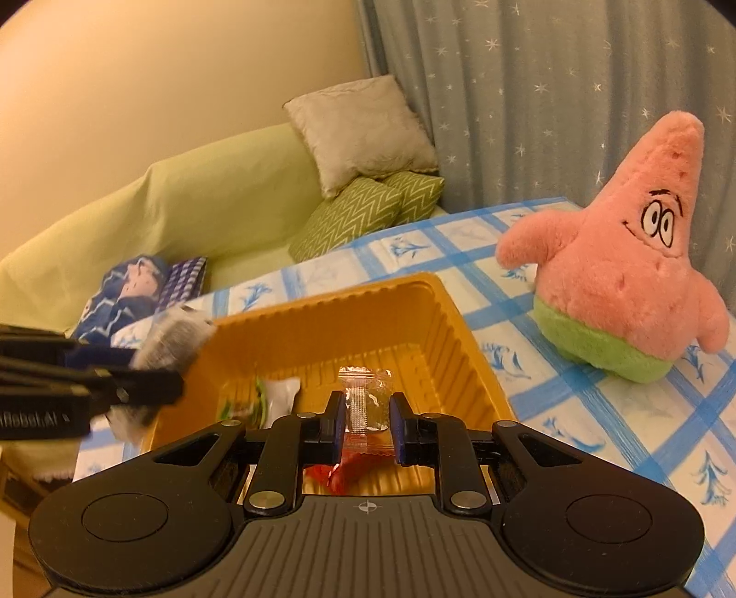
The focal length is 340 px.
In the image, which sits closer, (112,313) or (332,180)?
(112,313)

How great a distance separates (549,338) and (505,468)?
251 millimetres

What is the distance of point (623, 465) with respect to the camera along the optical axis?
7.94 inches

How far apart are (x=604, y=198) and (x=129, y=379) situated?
0.348 metres

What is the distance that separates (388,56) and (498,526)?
4.766 feet

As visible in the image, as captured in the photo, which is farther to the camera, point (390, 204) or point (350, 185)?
point (350, 185)

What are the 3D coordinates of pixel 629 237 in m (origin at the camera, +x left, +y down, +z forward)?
(-0.198, -0.061, 0.199)

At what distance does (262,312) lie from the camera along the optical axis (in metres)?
0.322

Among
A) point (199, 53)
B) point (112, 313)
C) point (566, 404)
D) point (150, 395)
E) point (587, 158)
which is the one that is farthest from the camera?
point (199, 53)

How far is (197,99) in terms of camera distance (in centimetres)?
105.6

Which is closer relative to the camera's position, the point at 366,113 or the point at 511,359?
the point at 511,359

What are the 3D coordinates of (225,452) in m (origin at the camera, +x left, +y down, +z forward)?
(0.034, 0.032, 0.073)

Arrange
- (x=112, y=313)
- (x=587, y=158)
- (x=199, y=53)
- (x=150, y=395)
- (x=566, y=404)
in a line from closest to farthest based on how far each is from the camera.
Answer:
(x=150, y=395) < (x=566, y=404) < (x=587, y=158) < (x=112, y=313) < (x=199, y=53)

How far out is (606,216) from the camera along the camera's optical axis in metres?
0.217

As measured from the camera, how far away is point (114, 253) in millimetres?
1053

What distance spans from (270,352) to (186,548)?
304mm

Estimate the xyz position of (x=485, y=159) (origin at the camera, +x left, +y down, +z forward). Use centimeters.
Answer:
(-32.6, -44.0, 84.1)

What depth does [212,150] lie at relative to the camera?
3.472 ft

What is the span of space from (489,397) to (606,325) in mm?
111

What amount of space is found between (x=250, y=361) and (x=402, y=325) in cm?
15.9

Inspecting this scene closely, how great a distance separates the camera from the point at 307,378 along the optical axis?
0.335m

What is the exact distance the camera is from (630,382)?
0.845ft

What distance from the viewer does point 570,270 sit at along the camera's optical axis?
0.236 meters
